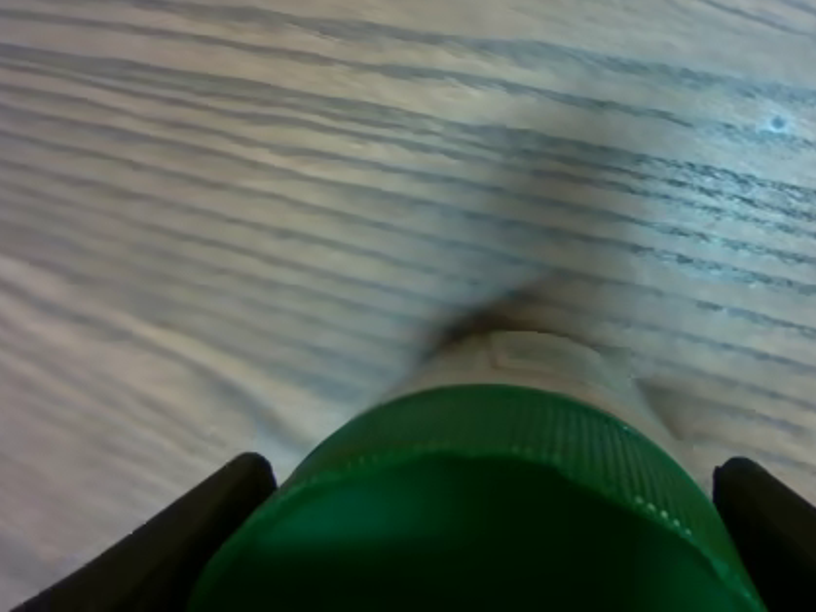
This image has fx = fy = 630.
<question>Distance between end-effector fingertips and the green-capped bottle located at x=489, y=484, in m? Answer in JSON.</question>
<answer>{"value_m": 0.032}</answer>
